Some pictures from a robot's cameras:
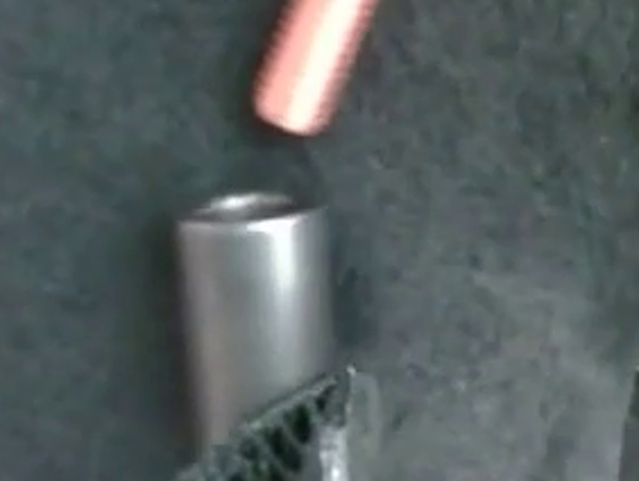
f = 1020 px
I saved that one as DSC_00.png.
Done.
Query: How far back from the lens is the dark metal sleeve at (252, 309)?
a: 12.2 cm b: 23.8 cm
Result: a: 12.2 cm
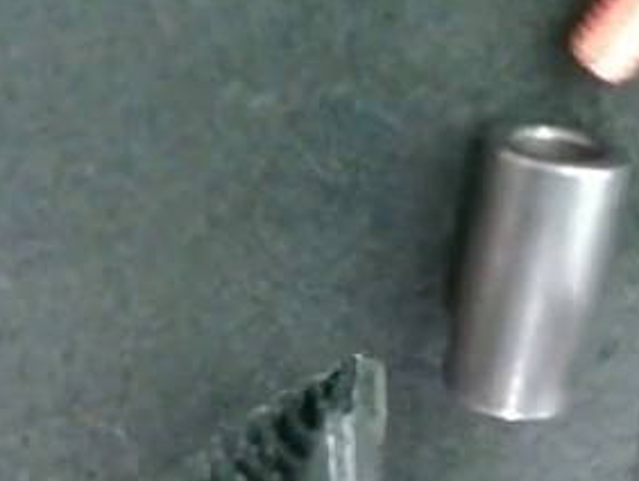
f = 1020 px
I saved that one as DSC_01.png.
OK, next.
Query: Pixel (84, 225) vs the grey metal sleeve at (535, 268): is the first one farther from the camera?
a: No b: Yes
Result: b: Yes
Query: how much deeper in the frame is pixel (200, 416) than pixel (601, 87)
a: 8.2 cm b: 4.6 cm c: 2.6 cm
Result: c: 2.6 cm
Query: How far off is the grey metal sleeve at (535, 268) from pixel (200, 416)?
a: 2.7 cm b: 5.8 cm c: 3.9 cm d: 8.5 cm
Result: b: 5.8 cm
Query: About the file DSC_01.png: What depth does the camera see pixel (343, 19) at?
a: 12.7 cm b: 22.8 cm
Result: a: 12.7 cm
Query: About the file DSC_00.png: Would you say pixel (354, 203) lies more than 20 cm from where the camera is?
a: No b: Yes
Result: a: No
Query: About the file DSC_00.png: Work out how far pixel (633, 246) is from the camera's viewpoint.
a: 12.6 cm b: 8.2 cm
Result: a: 12.6 cm
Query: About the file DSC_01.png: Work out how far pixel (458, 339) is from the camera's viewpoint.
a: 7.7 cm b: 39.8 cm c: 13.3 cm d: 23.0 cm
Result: c: 13.3 cm
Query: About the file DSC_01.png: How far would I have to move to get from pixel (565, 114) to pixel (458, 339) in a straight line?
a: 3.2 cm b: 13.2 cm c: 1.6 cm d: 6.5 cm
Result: a: 3.2 cm
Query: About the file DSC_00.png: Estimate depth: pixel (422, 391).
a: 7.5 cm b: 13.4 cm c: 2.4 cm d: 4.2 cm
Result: b: 13.4 cm
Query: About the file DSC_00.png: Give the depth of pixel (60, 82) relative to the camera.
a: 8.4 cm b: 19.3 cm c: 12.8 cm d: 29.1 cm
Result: c: 12.8 cm
